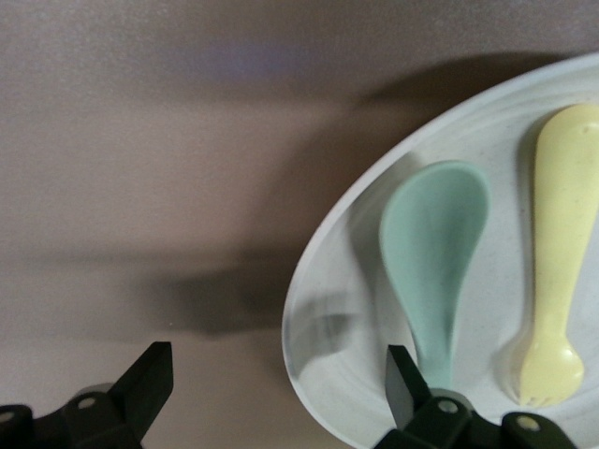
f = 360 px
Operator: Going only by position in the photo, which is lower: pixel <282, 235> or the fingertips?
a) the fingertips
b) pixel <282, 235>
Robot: a)
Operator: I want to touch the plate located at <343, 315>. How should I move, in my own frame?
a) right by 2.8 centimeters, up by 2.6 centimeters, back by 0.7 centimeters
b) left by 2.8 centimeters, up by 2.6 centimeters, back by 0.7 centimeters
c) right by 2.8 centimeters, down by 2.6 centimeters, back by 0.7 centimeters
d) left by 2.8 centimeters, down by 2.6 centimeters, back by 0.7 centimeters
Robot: a)
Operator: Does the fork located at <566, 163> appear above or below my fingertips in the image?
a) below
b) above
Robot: b)
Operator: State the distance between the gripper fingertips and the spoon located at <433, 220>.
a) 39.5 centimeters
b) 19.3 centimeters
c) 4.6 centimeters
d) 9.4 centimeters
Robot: d)
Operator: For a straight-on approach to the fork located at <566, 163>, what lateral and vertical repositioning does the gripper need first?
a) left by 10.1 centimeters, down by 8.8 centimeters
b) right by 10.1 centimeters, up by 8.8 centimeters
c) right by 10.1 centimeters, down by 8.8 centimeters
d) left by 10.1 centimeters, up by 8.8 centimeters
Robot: b)
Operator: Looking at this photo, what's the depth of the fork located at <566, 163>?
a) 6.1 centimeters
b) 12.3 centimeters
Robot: b)
